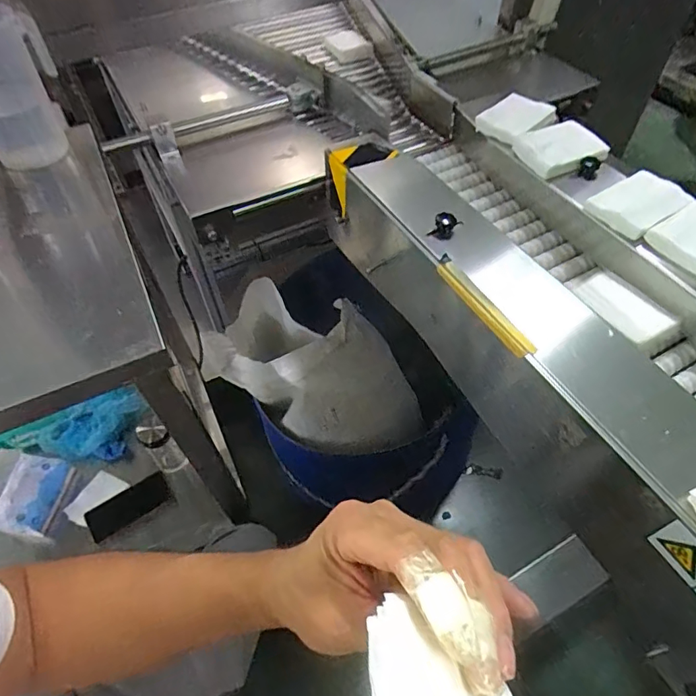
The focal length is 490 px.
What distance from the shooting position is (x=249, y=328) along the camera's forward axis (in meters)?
1.017

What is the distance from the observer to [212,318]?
1293 millimetres

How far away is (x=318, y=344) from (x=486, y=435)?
0.563m

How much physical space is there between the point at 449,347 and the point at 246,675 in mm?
736

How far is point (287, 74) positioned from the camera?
935 mm

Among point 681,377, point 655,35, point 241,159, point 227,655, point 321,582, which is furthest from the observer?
point 655,35

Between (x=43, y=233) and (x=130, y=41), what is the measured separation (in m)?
0.414

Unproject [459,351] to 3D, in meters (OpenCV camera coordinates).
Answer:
(0.253, 0.007, 1.102)

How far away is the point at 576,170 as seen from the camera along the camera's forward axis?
627 mm

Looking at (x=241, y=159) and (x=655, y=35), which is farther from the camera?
(x=655, y=35)

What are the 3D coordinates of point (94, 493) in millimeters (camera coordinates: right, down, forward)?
(-509, 291, 978)

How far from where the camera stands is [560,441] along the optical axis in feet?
3.678

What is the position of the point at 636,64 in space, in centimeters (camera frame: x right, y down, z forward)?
(73.1, -71.8, 123.1)

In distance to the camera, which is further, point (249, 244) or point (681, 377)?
point (249, 244)

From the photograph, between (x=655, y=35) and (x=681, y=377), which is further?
(x=655, y=35)

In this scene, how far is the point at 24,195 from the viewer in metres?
0.648

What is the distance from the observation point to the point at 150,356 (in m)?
0.493

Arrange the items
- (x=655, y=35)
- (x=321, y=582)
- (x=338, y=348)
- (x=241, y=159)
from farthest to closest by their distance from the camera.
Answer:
(x=655, y=35), (x=338, y=348), (x=241, y=159), (x=321, y=582)

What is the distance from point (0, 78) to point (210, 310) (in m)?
0.731

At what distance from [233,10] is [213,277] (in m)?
0.563

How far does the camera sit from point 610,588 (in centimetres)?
105.2

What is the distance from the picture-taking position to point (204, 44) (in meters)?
0.995

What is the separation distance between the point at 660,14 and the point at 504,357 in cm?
88.8
